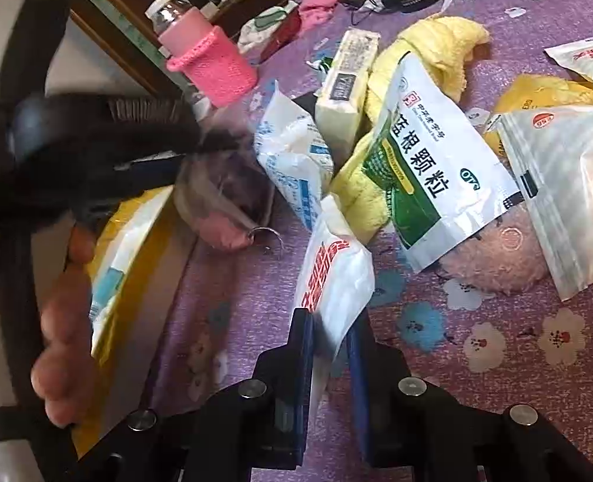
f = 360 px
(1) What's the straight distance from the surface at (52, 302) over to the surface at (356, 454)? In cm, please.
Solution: around 12.8 cm
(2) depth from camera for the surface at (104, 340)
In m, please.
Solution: around 0.206 m
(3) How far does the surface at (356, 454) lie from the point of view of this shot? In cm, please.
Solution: around 11.6 cm
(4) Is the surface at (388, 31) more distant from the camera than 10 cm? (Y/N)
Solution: Y
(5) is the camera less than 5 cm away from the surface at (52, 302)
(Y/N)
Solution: N
